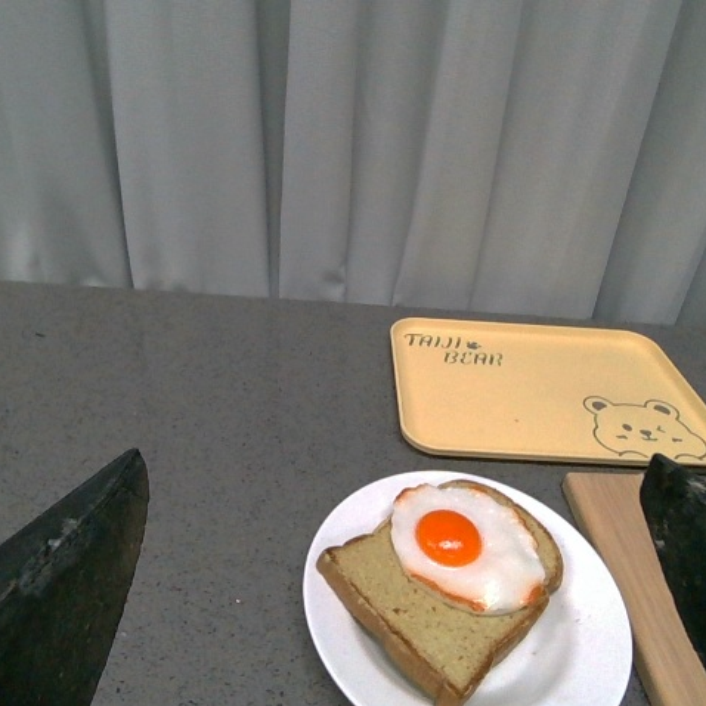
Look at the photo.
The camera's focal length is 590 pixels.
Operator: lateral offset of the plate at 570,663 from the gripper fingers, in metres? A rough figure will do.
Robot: Right: 0.13 m
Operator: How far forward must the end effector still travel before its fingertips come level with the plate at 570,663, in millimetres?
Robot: 128 mm
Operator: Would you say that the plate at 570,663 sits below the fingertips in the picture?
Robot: Yes
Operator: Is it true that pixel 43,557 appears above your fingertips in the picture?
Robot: No
